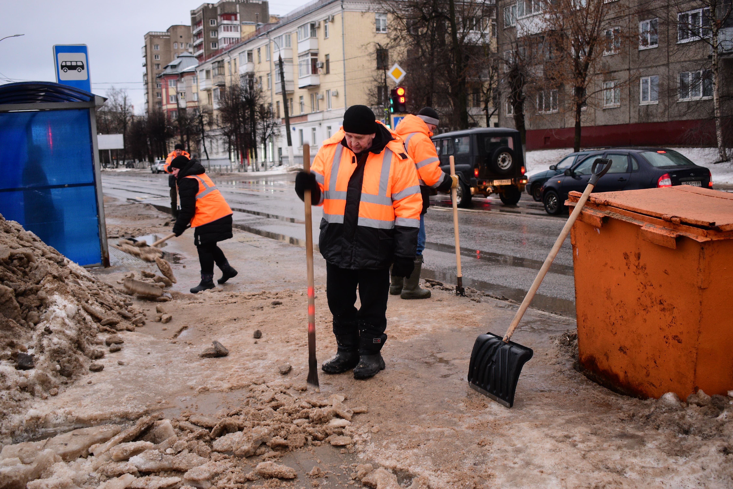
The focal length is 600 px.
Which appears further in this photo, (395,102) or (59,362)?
(395,102)

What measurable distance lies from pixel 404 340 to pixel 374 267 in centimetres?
125

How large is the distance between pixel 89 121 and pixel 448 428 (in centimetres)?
704

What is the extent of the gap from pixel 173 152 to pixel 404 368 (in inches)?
197

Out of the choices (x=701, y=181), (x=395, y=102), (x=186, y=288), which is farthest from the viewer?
(x=395, y=102)

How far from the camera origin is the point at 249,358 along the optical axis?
15.0 feet

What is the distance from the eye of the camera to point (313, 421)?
3.41 meters

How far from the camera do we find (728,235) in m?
2.81

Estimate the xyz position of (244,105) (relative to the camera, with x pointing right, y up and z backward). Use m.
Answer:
(-9.99, 11.45, -49.56)

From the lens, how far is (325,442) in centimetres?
322

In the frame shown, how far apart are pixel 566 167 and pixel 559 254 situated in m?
8.07

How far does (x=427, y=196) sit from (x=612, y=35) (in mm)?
20795

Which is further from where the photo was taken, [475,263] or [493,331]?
[475,263]

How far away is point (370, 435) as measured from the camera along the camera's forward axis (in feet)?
10.6

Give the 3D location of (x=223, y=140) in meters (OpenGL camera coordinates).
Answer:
(-13.54, 9.86, -57.22)

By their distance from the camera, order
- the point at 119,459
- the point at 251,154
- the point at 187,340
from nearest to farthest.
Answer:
the point at 119,459 < the point at 187,340 < the point at 251,154

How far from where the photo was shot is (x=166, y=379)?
4180 millimetres

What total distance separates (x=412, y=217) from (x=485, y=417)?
1.32m

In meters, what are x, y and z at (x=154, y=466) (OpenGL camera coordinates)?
(-1.02, -1.07, -2.90)

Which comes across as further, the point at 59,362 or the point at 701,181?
the point at 701,181

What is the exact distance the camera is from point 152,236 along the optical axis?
12.1 meters

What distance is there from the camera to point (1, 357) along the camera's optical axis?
148 inches

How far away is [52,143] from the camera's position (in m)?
8.10
